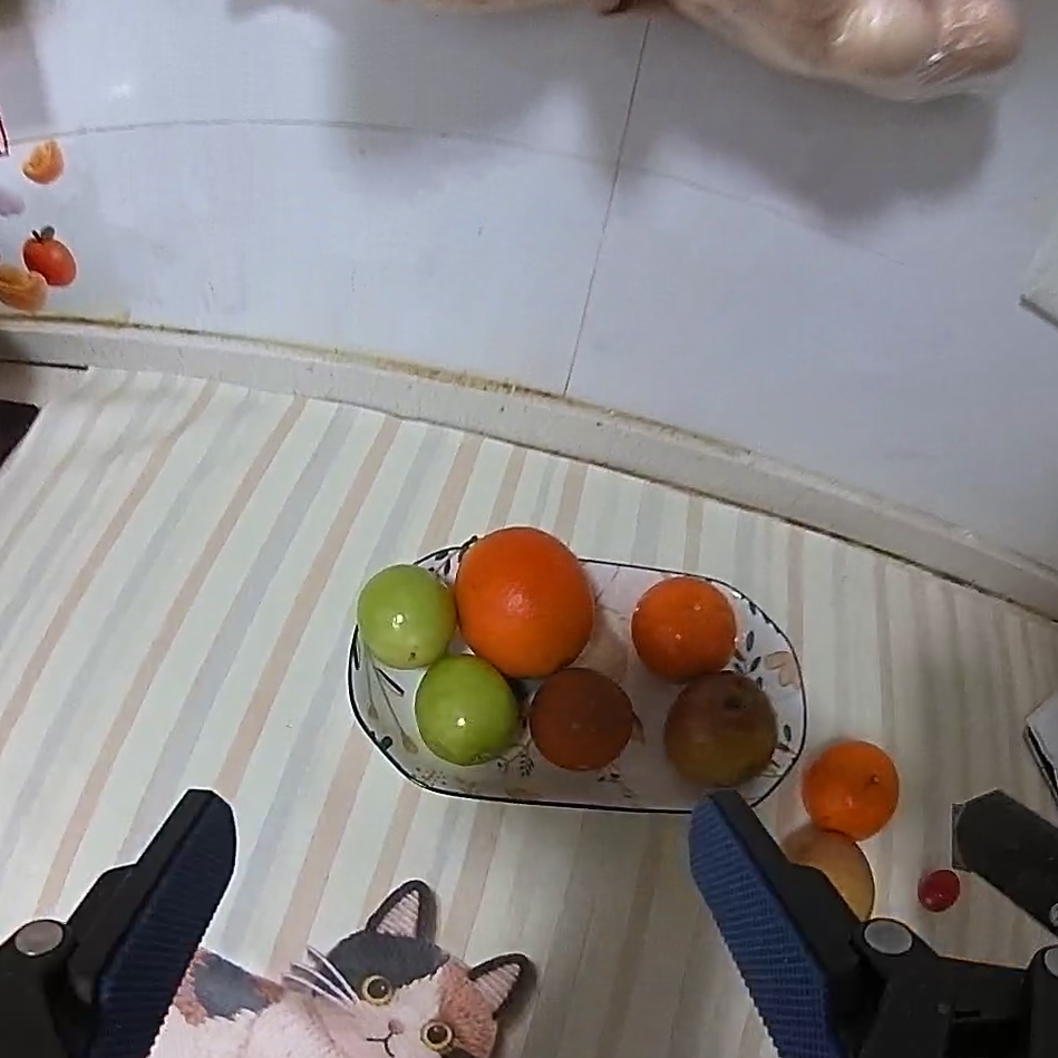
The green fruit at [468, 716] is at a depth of 0.343 metres.
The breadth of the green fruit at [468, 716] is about 0.052 metres.
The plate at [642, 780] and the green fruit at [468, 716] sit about 0.113 metres from each other.
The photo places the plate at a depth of 0.373 metres.
